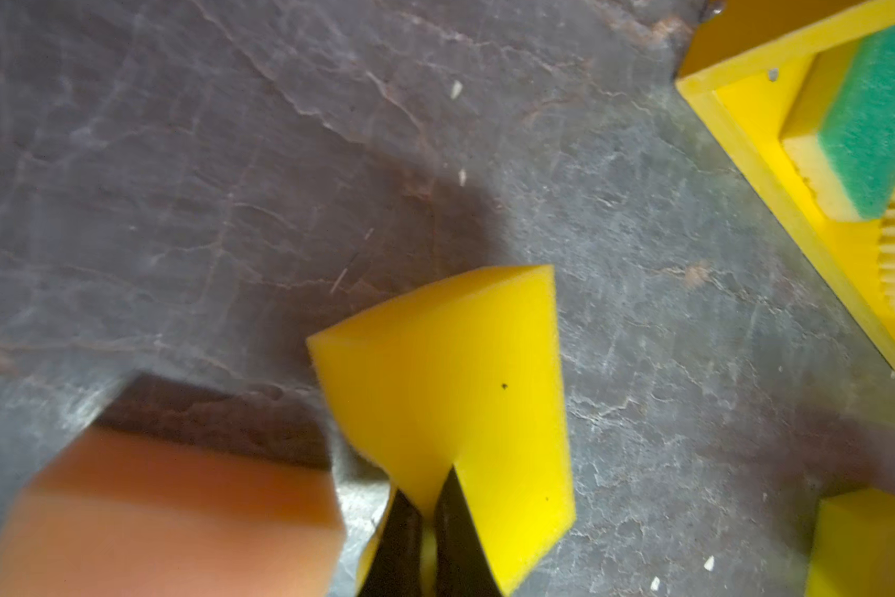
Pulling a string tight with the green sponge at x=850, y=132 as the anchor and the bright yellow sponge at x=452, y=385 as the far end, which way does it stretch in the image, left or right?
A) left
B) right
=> A
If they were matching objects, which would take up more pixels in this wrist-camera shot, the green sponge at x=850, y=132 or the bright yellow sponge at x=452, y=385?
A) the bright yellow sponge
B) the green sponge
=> A
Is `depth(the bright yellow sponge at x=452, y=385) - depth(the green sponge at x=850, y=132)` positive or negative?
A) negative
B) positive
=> A
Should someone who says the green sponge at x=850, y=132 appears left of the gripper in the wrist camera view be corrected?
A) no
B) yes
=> B
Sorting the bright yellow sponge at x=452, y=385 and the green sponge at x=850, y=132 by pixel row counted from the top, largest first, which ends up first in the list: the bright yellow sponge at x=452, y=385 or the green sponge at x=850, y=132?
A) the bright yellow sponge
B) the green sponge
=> A
